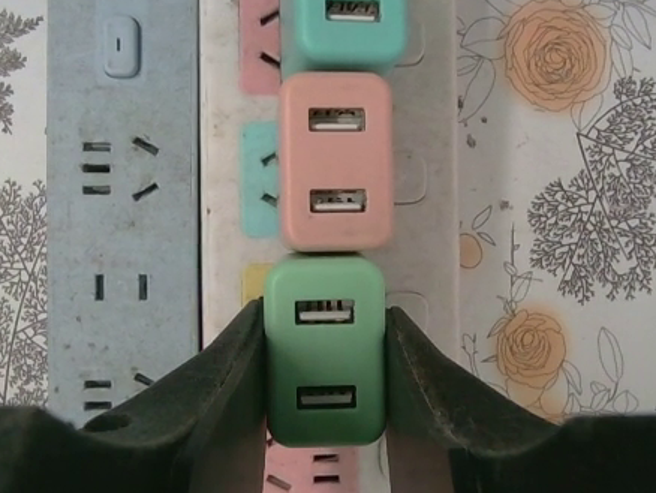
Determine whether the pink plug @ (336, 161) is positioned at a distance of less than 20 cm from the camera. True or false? True
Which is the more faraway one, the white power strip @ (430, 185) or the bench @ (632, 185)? bench
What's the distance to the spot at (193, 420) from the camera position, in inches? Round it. 3
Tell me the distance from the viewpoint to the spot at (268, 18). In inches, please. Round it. 7
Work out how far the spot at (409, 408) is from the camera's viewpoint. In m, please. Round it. 0.08
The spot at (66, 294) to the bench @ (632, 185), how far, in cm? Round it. 20
